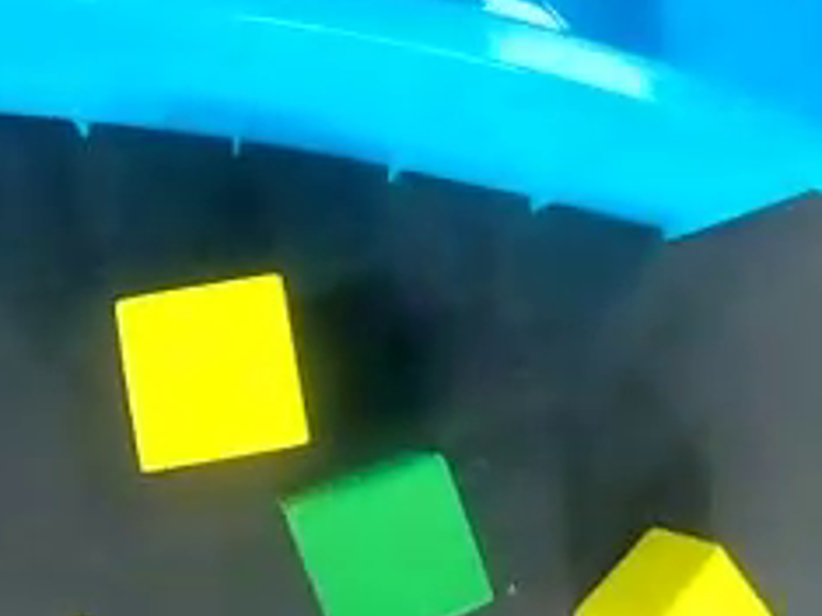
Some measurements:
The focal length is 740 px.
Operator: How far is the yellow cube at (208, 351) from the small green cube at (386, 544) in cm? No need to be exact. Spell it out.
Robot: Four centimetres.
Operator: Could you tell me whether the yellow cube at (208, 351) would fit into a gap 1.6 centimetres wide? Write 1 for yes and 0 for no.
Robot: 0
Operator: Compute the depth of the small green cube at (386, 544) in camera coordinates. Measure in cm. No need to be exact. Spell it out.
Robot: Thirteen centimetres.
